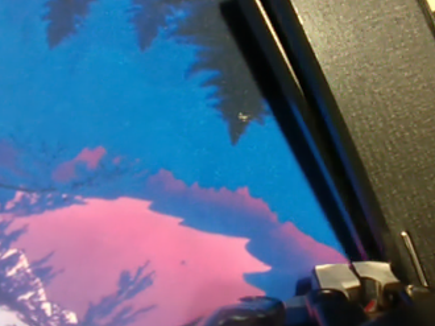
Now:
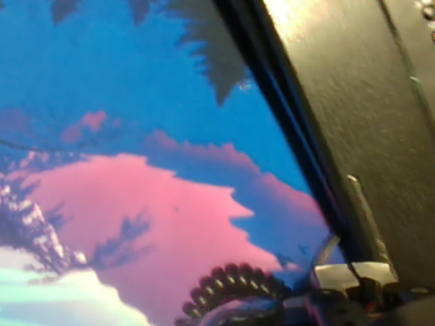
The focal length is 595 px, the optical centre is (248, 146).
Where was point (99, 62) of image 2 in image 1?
[99, 92]
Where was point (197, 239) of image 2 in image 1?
[205, 296]
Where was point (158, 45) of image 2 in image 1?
[167, 75]
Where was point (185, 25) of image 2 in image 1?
[196, 52]
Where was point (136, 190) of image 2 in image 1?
[137, 238]
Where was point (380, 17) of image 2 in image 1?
[429, 51]
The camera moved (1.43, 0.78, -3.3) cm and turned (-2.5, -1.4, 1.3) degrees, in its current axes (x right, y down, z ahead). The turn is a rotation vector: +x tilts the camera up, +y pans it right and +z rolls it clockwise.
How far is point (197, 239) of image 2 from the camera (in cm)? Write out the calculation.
In image 1: (205, 296)
Lens distortion: small
Corrected for the turn = (205, 296) rotated by (2.5, 1.4, -1.3) degrees = (223, 269)
Shift in y = 269 − 239 = 30 px
Pixels from centre = 269 − 146 = 123 px
Depth = (focal length × move down − pixels from centre × move ahead) ÷ shift = (595 × 0.78 − 123 × (-3.3)) ÷ 30 = (464.1 − (-405.9)) ÷ 30 = 870 ÷ 30 = 29.0 cm
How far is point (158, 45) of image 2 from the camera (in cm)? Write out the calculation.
In image 1: (167, 75)
Lens distortion: small
Corrected for the turn = (167, 75) rotated by (2.5, 1.4, -1.3) degrees = (179, 50)
Shift in x = 179 − 158 = 21 px
Pixels from centre = 179 − 248 = -69 px
Depth = (focal length × move right − pixels from centre × move ahead) ÷ shift = (595 × 1.43 − (-69) × (-3.3)) ÷ 21 = (850.85 − 227.7) ÷ 21 = 623.15 ÷ 21 = 29.7 cm
